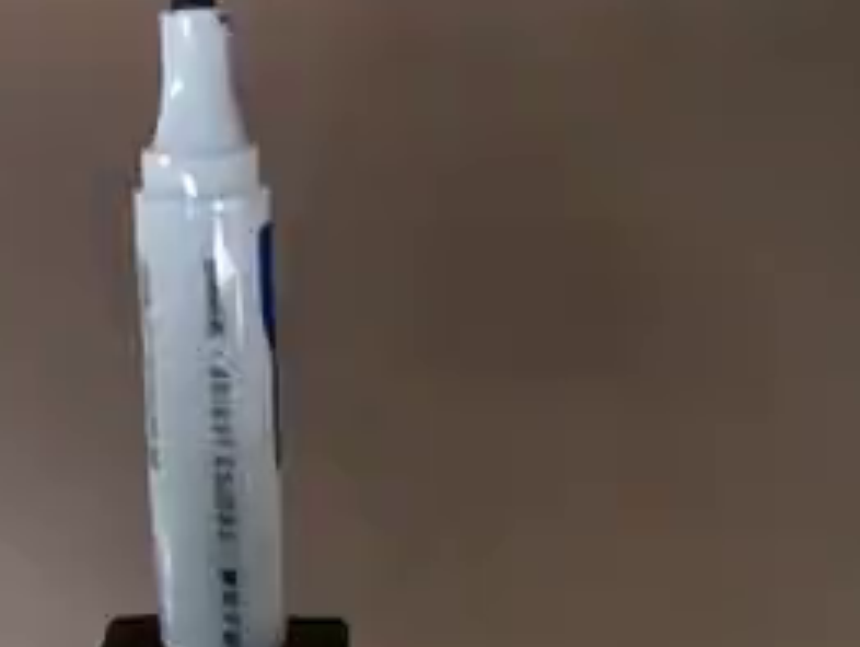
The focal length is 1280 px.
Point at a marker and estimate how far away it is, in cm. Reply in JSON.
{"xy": [205, 211], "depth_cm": 12.9}
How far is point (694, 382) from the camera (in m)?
0.23
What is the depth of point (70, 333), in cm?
29.8
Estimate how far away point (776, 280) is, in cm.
21.2
